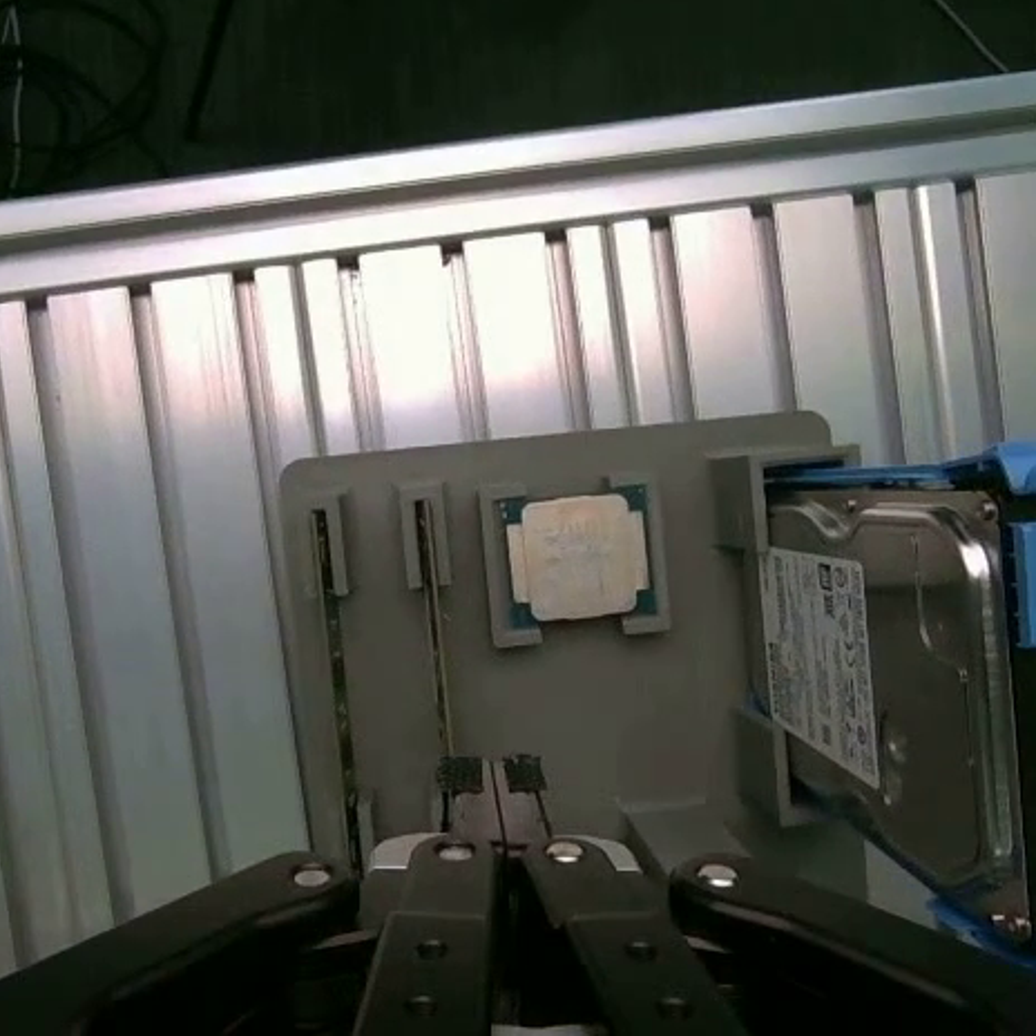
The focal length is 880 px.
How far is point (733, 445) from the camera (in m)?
0.325
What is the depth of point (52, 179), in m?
1.134
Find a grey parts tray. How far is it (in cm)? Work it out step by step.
Location: (416, 650)
Edge pixels: (291, 663), (742, 621)
Size in pixels = √((742 − 291)² + (663 − 621)²) = 453 px
Real size ≈ 16.8 cm
Depth = focal length × real size ÷ size in pixels = 880 × 16.8 ÷ 453 = 32.6 cm
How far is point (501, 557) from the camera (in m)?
0.314
